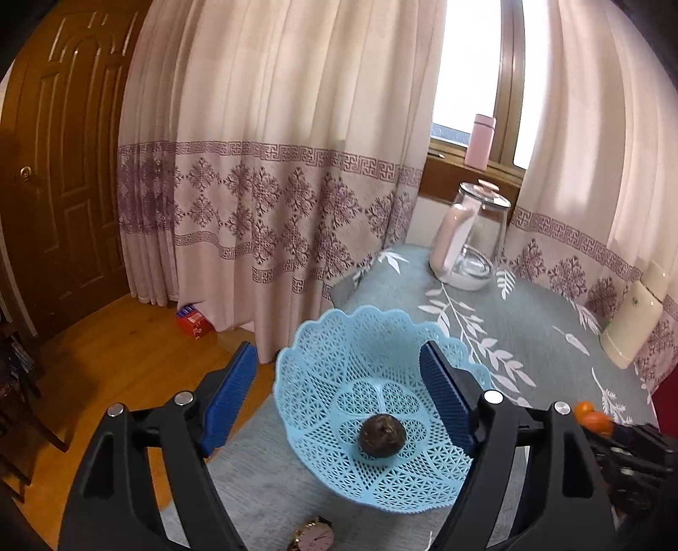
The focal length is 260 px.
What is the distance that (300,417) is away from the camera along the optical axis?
0.188m

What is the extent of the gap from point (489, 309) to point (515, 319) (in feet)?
0.195

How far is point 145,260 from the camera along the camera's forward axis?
1097 millimetres

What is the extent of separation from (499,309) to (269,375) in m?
0.935

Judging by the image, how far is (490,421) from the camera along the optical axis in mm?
61

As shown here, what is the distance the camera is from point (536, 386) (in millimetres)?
271

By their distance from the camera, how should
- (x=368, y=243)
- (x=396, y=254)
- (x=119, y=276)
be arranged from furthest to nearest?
1. (x=119, y=276)
2. (x=368, y=243)
3. (x=396, y=254)

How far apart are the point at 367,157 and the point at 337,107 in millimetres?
169

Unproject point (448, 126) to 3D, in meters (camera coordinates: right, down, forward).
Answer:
(0.362, -0.492, 0.686)

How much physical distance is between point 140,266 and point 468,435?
1.528 meters

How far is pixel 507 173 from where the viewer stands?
0.606 m

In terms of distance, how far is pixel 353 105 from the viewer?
22.27 inches

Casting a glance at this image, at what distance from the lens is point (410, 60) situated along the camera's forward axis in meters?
0.460

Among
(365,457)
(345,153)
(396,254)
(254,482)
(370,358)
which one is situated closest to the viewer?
(254,482)

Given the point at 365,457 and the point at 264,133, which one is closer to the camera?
the point at 365,457

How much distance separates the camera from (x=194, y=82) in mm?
686

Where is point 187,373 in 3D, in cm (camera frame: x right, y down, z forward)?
(-65.9, 42.2, 96.2)

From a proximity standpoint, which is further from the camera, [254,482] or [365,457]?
[365,457]

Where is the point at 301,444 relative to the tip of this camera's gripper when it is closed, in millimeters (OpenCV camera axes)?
(-25, 82, 25)

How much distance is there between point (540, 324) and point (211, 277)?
3.879 feet

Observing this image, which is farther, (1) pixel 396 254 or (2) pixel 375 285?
(1) pixel 396 254

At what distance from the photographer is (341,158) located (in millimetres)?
647

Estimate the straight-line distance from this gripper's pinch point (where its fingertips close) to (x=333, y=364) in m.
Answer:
0.137

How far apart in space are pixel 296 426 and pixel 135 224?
1.341 metres

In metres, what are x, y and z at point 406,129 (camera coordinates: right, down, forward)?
(0.177, -0.377, 0.567)

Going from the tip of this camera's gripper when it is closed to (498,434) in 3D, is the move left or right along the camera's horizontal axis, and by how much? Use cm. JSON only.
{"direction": "right", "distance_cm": 4.6}

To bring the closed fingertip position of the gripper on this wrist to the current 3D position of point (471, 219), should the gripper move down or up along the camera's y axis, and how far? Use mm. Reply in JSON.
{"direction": "up", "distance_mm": 138}
